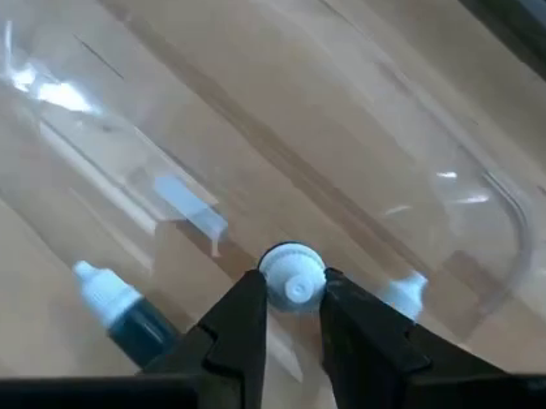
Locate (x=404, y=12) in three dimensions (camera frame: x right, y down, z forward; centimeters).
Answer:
(5.0, -7.3, 16.5)

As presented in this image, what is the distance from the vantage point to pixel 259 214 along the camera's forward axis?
0.540 ft

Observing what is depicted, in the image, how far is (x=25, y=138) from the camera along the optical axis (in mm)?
164

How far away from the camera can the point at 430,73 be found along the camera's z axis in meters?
0.165

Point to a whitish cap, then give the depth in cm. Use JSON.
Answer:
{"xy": [121, 310], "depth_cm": 14.5}

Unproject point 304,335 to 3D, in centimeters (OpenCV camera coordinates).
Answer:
(1.2, 5.1, 16.4)

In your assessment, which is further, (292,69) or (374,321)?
(292,69)

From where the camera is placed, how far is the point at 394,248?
165 millimetres

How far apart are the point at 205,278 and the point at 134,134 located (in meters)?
0.063

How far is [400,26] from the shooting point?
0.540 feet

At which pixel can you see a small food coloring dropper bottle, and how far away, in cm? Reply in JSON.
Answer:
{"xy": [289, 272], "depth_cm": 9.9}

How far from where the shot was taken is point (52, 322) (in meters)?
0.165

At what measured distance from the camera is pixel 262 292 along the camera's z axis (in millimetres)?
91

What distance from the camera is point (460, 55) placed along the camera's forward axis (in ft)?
0.540

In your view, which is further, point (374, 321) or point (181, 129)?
point (181, 129)

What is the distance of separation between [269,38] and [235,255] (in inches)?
3.36

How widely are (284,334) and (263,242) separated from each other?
37 millimetres

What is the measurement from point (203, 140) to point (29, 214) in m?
0.077
